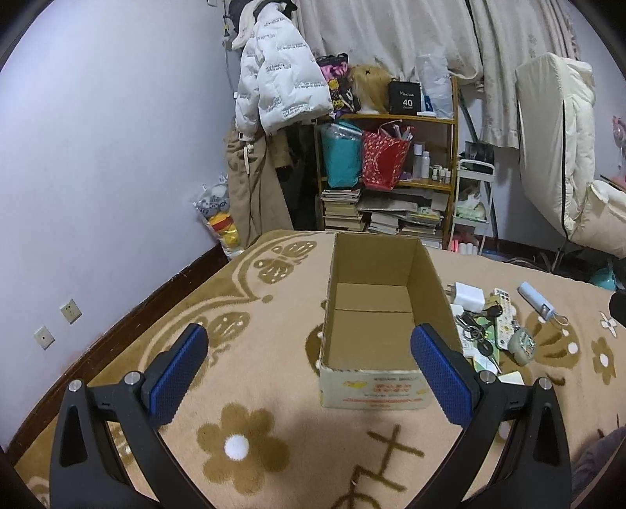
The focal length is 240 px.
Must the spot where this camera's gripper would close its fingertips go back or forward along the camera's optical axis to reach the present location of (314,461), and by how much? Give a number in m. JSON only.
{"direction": "forward", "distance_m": 0.068}

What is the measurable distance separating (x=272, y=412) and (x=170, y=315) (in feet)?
0.998

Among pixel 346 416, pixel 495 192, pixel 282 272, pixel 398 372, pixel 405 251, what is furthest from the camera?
pixel 495 192

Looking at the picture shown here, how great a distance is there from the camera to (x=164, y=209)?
3.406ft

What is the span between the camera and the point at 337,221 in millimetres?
1264

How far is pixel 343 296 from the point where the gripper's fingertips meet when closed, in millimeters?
295

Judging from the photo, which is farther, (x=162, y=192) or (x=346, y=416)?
(x=162, y=192)

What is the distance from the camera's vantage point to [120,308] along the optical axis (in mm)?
881

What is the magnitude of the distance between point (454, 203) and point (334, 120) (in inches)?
27.09

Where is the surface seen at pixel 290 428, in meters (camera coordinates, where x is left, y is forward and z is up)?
(0.023, 0.234, -0.206)

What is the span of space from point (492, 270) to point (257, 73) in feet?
3.358

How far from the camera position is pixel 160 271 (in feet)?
3.529

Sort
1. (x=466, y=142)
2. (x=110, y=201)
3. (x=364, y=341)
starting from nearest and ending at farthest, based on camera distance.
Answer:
(x=364, y=341) < (x=110, y=201) < (x=466, y=142)

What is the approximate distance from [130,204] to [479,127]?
1.794 meters

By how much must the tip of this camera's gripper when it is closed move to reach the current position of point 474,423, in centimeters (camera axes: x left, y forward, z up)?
(-4.7, -8.7, -1.3)

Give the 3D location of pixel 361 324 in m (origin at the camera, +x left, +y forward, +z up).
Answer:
(-0.081, 0.365, -0.108)

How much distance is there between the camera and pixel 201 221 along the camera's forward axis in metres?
1.257

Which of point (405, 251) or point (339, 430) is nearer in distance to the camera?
point (339, 430)

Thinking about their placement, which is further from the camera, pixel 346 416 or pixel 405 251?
pixel 405 251

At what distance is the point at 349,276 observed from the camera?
1.418ft

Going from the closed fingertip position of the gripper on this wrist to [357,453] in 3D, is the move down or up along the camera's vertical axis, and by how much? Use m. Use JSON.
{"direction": "down", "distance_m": 0.190}

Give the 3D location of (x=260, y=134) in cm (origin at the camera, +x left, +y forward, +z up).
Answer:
(23.1, 102.4, 57.1)

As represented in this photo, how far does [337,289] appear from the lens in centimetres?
43.2

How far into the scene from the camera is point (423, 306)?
325 millimetres

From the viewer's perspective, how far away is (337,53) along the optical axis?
3.062ft

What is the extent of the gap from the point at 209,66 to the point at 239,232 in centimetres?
104.4

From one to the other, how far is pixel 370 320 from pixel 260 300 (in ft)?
0.679
